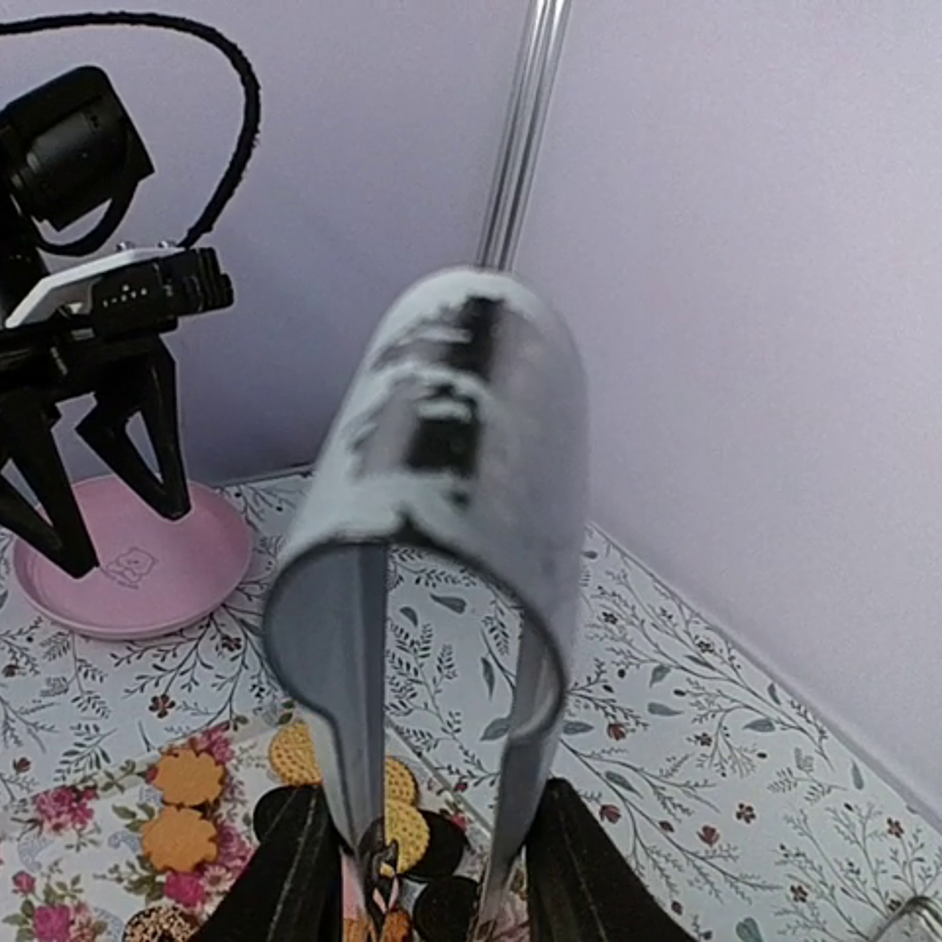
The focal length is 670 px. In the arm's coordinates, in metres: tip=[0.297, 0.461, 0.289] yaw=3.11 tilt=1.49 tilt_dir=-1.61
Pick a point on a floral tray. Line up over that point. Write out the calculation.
Floral tray: pixel (50, 868)
Going straight down, the gripper lands: below the image
Offset right in the image ~ -0.168 m
Offset up in the image ~ 0.083 m
Image right, in the arm's axes = (cos(yaw), sin(yaw)) = (cos(3.11), sin(3.11)) = (-1.000, 0.032)
Image up, in the arm's axes = (-sin(yaw), cos(yaw)) = (-0.032, -1.000)
Move = offset right * image right + offset up * image up = -0.168 * (-1.000, 0.032) + 0.083 * (-0.032, -1.000) = (0.165, -0.088) m
New position = tip + move = (0.297, 0.461) + (0.165, -0.088) = (0.462, 0.373) m
Distance to move = sqrt(0.165**2 + (-0.088)**2) = 0.187 m
Lined up before the move (within 0.02 m)? 0.187 >= 0.02, so no
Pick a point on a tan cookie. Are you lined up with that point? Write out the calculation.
Tan cookie: pixel (179, 842)
Going straight down, the gripper lands: below the image
Offset right in the image ~ -0.096 m
Offset up in the image ~ 0.112 m
Image right, in the arm's axes = (cos(yaw), sin(yaw)) = (cos(3.11), sin(3.11)) = (-1.000, 0.032)
Image up, in the arm's axes = (-sin(yaw), cos(yaw)) = (-0.032, -1.000)
Move = offset right * image right + offset up * image up = -0.096 * (-1.000, 0.032) + 0.112 * (-0.032, -1.000) = (0.092, -0.115) m
New position = tip + move = (0.297, 0.461) + (0.092, -0.115) = (0.389, 0.346) m
Distance to move = sqrt(0.092**2 + (-0.115)**2) = 0.147 m
Lined up (within 0.02 m)? 0.147 >= 0.02, so no
